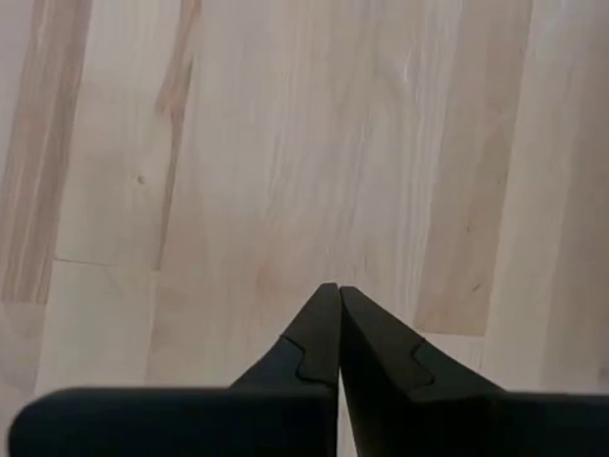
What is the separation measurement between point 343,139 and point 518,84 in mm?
118

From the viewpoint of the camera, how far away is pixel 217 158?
7.95 inches

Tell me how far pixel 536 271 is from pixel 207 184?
205 millimetres

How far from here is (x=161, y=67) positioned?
0.637ft

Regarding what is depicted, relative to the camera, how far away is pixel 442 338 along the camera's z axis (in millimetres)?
238

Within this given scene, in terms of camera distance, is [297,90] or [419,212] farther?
[419,212]

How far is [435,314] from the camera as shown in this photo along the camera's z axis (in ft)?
0.774

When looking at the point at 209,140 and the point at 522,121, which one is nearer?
the point at 209,140

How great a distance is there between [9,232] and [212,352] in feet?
0.351

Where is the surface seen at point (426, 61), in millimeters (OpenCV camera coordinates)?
(69, -94, 229)

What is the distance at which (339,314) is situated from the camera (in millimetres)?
86

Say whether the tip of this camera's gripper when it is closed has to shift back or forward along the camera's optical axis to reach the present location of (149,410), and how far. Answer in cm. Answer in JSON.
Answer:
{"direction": "back", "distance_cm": 7.5}

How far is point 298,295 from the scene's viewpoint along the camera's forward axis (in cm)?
21.5

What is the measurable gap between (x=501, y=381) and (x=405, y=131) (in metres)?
0.163

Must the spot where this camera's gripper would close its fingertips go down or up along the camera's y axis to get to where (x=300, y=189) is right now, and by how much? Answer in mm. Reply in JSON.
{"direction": "up", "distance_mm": 39}

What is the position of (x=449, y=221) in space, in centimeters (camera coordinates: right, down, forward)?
(8.4, -0.4, 23.6)

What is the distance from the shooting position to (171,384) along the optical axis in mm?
200

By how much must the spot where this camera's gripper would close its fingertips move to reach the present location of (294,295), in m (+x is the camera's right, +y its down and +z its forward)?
(-0.015, 0.016, 0.105)

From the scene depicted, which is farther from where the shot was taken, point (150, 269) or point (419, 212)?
point (419, 212)

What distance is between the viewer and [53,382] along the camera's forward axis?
186 mm

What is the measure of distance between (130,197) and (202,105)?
0.056 m

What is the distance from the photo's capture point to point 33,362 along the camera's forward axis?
184 mm

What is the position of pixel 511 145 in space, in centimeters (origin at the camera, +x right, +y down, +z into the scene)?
(12.5, -5.0, 24.5)

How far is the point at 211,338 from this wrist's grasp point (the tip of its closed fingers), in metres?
0.116

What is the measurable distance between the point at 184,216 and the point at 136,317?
5.4cm
